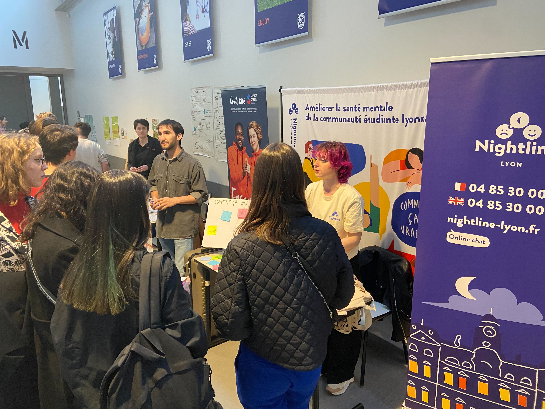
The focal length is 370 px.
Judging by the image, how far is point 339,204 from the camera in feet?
7.41

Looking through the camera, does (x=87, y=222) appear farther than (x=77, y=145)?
No

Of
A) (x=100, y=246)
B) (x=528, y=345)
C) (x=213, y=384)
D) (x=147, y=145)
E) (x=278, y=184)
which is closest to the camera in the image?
(x=100, y=246)

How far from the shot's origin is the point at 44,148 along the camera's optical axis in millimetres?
2338

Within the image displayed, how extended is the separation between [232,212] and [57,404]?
69.0 inches

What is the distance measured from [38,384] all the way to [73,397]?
0.19m

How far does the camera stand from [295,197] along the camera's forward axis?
1377 mm

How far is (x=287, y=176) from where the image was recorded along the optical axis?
1335 mm

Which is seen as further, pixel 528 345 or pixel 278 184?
pixel 528 345

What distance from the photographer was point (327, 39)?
3027 mm

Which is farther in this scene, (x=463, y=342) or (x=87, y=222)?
(x=463, y=342)

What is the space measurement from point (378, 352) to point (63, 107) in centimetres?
978

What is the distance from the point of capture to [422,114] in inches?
90.9

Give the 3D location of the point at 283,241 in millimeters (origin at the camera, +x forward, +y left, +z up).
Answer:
(1318, -38, -132)

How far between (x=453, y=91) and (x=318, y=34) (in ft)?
5.76

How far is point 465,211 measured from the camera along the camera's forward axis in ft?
5.56

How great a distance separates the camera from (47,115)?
423 cm

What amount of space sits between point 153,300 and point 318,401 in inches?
52.1

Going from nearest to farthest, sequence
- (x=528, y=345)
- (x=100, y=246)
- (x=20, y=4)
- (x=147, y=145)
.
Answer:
1. (x=100, y=246)
2. (x=528, y=345)
3. (x=147, y=145)
4. (x=20, y=4)

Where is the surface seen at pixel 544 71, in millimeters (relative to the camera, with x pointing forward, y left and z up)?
(1435, -1046, 509)

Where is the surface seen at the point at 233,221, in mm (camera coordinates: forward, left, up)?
(2908, 301, -133)

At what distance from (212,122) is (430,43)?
2739mm

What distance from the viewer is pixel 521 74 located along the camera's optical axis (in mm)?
1486
